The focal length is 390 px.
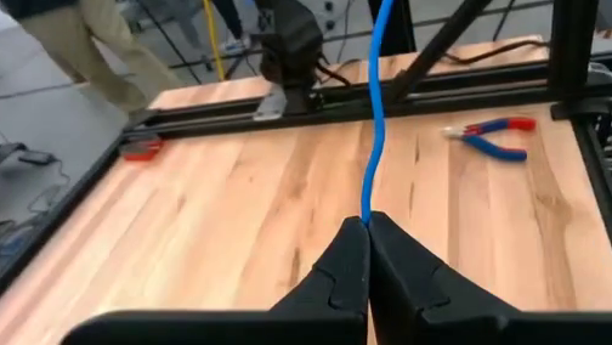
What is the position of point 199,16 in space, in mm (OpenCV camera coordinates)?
(-777, -1146, 2909)

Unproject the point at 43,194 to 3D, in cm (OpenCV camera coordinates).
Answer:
(-142.8, 12.1, 219.9)

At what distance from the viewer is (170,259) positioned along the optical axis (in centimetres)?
49.2

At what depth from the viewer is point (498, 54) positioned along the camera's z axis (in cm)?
57.8

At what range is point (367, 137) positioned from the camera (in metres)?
0.543

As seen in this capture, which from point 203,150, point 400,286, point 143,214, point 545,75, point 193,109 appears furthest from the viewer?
point 193,109

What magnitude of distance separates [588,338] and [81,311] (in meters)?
0.547

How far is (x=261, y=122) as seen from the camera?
62.9cm

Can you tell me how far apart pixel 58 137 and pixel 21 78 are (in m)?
1.528

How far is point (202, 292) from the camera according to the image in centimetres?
43.9

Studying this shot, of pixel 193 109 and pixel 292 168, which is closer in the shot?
pixel 292 168

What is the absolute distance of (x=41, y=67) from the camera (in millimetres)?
3761

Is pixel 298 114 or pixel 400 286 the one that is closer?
pixel 400 286

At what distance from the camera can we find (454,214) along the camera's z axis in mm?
408

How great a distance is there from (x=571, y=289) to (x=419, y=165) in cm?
20.9

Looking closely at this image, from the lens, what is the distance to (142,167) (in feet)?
2.212

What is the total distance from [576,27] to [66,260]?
698 millimetres

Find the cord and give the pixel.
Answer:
(367, 209)
